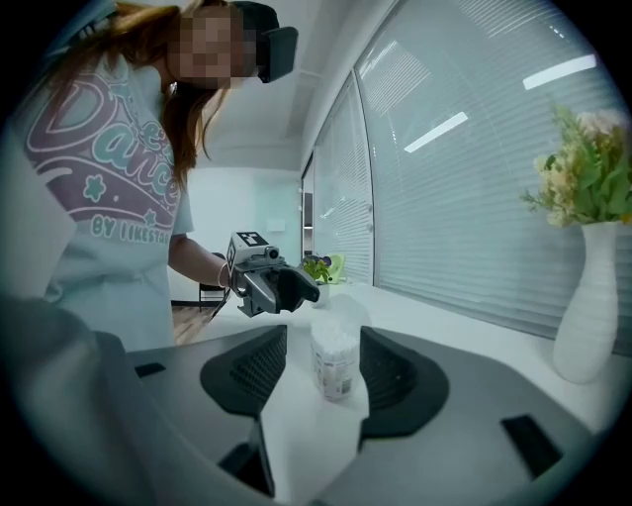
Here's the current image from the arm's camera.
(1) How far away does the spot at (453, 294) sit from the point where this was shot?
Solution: 0.358 m
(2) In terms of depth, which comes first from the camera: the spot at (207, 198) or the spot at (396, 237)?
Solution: The spot at (396, 237)
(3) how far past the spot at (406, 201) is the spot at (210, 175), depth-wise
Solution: 1.628 m
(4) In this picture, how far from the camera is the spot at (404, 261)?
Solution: 0.578 m
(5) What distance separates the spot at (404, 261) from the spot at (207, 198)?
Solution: 2.976 m
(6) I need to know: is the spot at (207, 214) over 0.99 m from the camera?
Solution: Yes
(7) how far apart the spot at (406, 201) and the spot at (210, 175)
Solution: 3.034 m
